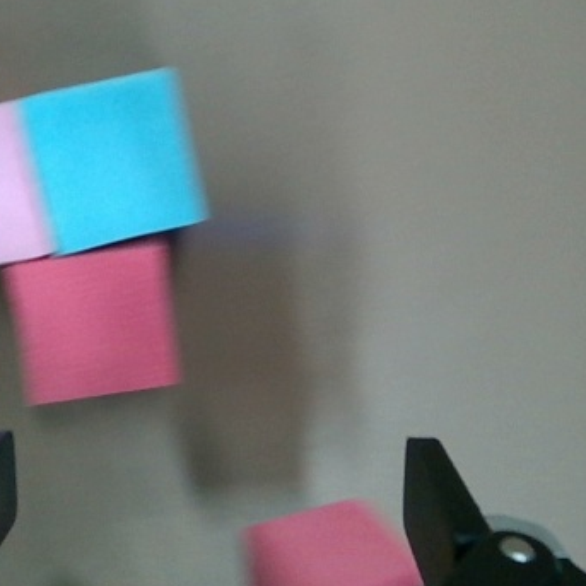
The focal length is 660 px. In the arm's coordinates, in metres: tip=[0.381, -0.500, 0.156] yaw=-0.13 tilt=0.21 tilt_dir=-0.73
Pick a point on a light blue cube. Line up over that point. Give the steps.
Light blue cube: at (113, 152)
Going straight down, the gripper lands at: (172, 280)
Offset right in the picture ≈ -0.022 m
Offset up in the picture ≈ 0.069 m
Picture right, in the arm's axes = (cos(yaw), sin(yaw)) = (cos(-0.13), sin(-0.13)) = (0.992, -0.130)
Picture up, in the arm's axes = (-sin(yaw), cos(yaw)) = (0.130, 0.992)
Move = offset right × picture right + offset up × picture up = -0.022 × (0.992, -0.130) + 0.069 × (0.130, 0.992) = (-0.013, 0.071) m
Target = tip + move = (0.381, -0.500) + (-0.013, 0.071) = (0.368, -0.429) m
Distance to move = √((-0.013)² + 0.071²) = 0.072 m
Already lined up (within 0.02 m)? 0.072 ≥ 0.02, so no
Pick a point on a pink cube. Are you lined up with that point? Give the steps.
Pink cube: at (94, 320)
Going straight down, the gripper lands at: (172, 280)
Offset right in the picture ≈ -0.034 m
Offset up in the picture ≈ 0.003 m
Picture right, in the arm's axes = (cos(yaw), sin(yaw)) = (cos(-0.13), sin(-0.13)) = (0.992, -0.130)
Picture up, in the arm's axes = (-sin(yaw), cos(yaw)) = (0.130, 0.992)
Move = offset right × picture right + offset up × picture up = -0.034 × (0.992, -0.130) + 0.003 × (0.130, 0.992) = (-0.033, 0.007) m
Target = tip + move = (0.381, -0.500) + (-0.033, 0.007) = (0.348, -0.493) m
Distance to move = √((-0.033)² + 0.007²) = 0.034 m
Lined up (within 0.02 m)? 0.034 ≥ 0.02, so no
